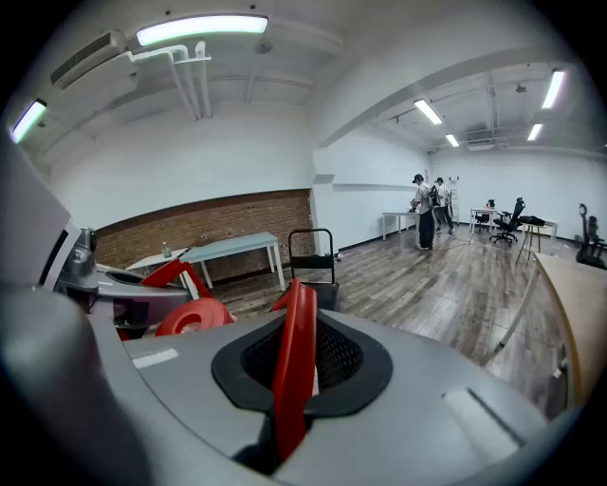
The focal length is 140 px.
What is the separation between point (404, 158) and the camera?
362.8 cm

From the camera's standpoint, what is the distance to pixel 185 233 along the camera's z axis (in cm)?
182.4

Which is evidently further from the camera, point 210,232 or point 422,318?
point 210,232

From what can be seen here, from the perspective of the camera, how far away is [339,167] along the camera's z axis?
2.696 meters

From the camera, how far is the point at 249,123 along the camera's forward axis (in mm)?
1859

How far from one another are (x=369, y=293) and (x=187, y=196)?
2.793 meters

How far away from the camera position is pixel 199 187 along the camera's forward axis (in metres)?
1.739

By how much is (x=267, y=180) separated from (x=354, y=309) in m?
2.162

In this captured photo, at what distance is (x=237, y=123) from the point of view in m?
1.782

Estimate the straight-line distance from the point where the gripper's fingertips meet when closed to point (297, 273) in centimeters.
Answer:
227.9

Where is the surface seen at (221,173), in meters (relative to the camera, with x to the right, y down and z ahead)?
(-1.258, -1.018, 1.838)

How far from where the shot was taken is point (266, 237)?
1826 millimetres

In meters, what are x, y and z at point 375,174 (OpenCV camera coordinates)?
(1.727, -1.661, 3.140)

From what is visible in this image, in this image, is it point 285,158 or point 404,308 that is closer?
point 404,308

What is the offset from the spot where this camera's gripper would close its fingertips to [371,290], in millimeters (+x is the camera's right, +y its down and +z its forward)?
(810, 555, 1489)

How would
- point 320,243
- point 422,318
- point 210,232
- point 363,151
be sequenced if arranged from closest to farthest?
point 422,318 < point 210,232 < point 320,243 < point 363,151

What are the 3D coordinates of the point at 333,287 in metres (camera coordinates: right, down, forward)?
(0.310, 0.511, 1.524)

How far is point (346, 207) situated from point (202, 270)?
9.875 ft

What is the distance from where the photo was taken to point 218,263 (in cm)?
210.6

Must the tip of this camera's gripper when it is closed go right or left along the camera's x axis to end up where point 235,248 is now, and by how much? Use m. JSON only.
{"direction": "left", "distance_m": 0.771}

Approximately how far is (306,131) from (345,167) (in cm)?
107.7

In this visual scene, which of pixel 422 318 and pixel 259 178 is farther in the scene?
pixel 259 178

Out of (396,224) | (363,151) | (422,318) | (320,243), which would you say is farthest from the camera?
(396,224)

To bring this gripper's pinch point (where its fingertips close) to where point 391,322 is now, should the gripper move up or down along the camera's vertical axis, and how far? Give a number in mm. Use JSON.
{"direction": "down", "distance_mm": 685}

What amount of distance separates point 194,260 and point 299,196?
1937 millimetres

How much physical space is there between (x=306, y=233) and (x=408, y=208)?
12.381 ft

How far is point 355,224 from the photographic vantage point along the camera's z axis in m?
3.165
